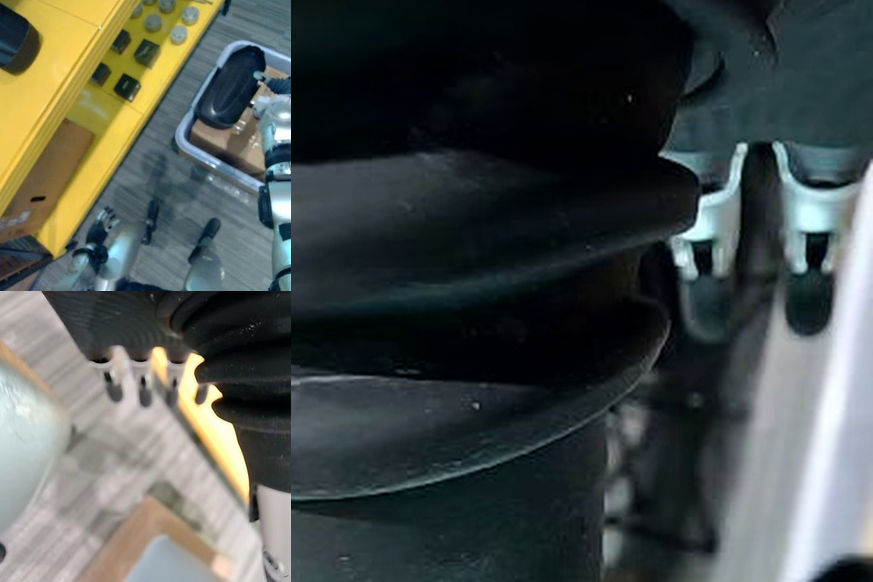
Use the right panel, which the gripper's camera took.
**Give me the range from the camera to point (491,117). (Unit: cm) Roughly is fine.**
5 centimetres

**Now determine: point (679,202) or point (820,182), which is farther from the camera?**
point (820,182)

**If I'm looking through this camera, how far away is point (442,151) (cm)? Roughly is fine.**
5 centimetres

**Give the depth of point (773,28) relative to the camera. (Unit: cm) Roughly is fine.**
7 centimetres

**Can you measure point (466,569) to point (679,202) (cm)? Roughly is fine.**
4 centimetres

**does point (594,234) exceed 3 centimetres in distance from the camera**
yes

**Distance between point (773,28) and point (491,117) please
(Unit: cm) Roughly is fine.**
3 centimetres

